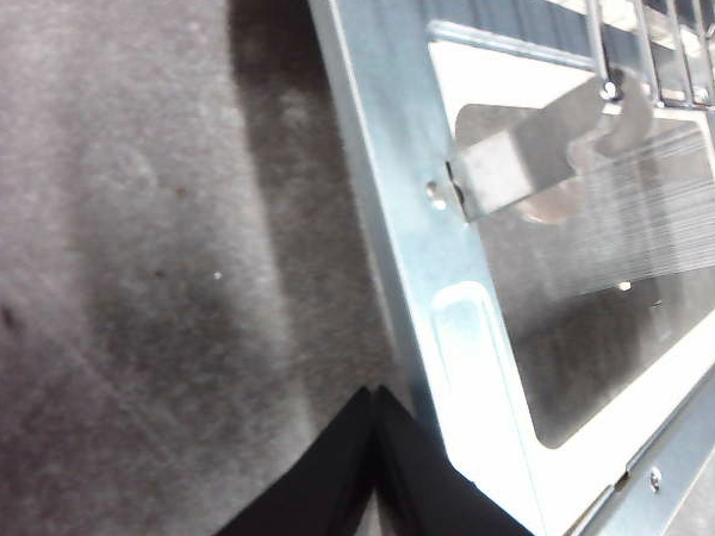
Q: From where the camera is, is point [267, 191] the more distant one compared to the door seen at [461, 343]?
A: Yes.
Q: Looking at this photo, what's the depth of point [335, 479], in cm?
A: Roughly 8.3 centimeters.
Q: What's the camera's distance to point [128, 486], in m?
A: Roughly 0.110 meters.
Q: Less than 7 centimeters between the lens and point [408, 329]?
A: No.
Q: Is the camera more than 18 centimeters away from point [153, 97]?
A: No.
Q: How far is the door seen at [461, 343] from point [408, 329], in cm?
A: Roughly 1.4 centimeters.
